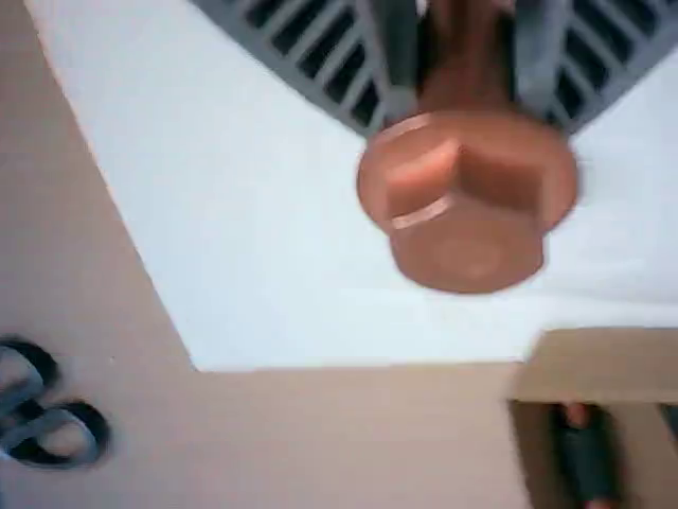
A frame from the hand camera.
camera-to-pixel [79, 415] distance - 9.8 inches
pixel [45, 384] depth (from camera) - 9.8 inches
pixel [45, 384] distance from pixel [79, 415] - 1.0 inches
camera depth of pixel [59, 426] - 9.6 inches
